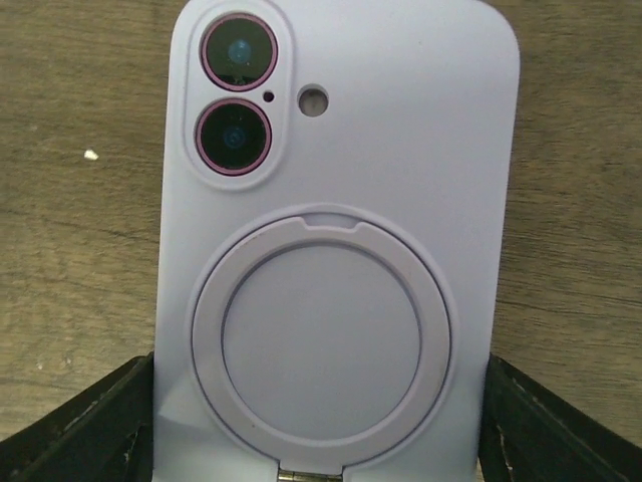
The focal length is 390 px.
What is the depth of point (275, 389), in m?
0.08
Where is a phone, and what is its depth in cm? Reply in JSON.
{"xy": [339, 133], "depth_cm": 8.2}
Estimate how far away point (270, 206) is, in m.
0.08
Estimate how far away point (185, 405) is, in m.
0.09
